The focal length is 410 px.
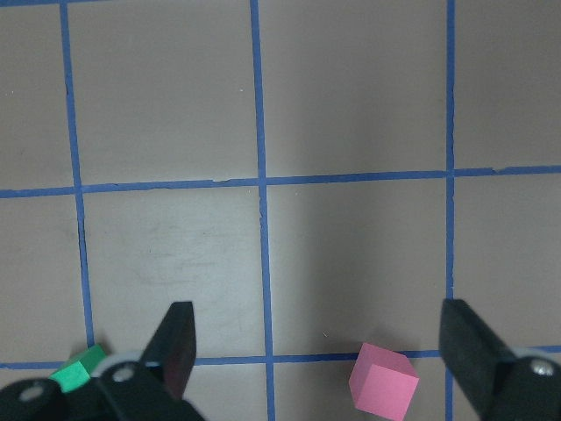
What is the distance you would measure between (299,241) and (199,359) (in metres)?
0.201

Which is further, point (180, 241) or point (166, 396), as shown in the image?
point (180, 241)

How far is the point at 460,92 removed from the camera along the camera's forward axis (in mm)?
514

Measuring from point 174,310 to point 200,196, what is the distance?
39.0 cm

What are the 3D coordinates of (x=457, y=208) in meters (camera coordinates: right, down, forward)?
(0.221, -0.002, 0.519)

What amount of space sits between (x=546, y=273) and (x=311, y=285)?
11.94 inches

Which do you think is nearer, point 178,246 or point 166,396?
point 166,396

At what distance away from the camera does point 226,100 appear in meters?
0.509

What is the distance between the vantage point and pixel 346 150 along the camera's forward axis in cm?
51.3

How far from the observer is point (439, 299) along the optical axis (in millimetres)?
523

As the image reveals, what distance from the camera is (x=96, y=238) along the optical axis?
523 mm

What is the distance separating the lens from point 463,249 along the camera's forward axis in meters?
0.520

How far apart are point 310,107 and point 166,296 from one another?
305 millimetres

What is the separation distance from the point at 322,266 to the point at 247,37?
302 mm

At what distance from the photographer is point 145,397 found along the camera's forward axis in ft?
0.306

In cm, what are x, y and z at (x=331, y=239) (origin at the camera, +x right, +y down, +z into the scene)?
(6.1, 3.8, 52.0)

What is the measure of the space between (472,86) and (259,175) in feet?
0.962

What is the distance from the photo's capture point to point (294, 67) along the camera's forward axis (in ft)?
1.660

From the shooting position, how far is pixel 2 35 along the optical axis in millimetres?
506

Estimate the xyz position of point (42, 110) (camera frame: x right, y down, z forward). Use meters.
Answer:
(-0.307, -0.126, 0.512)
